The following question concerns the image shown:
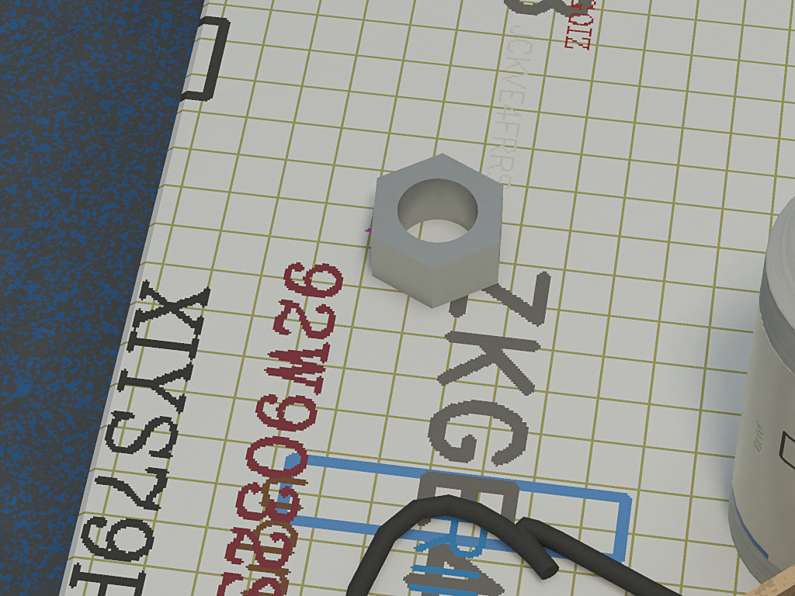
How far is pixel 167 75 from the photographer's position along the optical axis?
212.0cm

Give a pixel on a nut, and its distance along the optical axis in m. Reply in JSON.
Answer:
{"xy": [442, 200], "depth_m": 0.961}

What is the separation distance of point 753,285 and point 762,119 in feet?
0.21

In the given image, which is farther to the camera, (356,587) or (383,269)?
(383,269)

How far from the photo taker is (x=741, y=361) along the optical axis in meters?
0.94

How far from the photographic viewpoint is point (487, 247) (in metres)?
0.94

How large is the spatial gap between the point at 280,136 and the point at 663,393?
15.2 cm

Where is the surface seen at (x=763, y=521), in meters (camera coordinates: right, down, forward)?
(0.101, 0.062, 0.868)

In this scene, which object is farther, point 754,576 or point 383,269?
point 383,269

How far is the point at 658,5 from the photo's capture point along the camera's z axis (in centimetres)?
102.0

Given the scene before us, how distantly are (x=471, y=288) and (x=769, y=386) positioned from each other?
14.8 cm

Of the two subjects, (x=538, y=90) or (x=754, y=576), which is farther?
(x=538, y=90)

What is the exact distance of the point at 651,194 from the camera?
0.97 metres

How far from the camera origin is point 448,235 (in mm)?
965

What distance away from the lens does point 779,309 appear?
31.45 inches

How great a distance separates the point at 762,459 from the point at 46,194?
4.136 ft

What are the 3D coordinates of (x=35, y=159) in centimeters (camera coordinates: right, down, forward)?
(-24.0, -9.2, 207.8)

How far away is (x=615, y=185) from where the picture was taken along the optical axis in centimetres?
97.6
